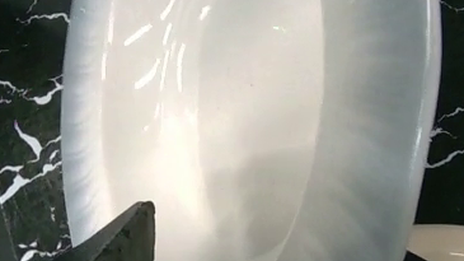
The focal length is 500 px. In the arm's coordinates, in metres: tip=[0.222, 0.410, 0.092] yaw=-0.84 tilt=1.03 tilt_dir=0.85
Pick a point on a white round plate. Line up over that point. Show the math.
White round plate: at (202, 96)
Going straight down, the gripper lands at: (272, 221)
Gap right in the image ≈ -0.017 m
Gap up in the image ≈ 0.044 m
Image right, in the arm's axes = (cos(yaw), sin(yaw)) = (cos(-0.84), sin(-0.84)) = (0.667, -0.745)
Image up, in the arm's axes = (-sin(yaw), cos(yaw)) = (0.745, 0.667)
Move = gap right · image right + gap up · image up = -0.017 · (0.667, -0.745) + 0.044 · (0.745, 0.667) = (0.021, 0.042) m
Goal = tip + move = (0.222, 0.410) + (0.021, 0.042) = (0.243, 0.452) m
Length of the move = √(0.021² + 0.042²) = 0.047 m
Already lined up (within 0.02 m)? 0.047 ≥ 0.02, so no
